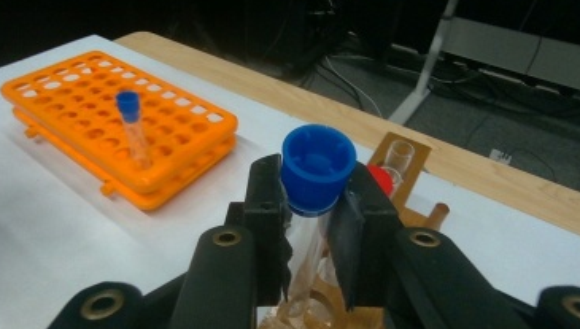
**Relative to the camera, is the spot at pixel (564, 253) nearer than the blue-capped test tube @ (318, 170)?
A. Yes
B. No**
B

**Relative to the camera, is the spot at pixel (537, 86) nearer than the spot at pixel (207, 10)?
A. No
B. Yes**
A

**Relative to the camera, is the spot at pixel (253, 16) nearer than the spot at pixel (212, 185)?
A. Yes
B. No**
B

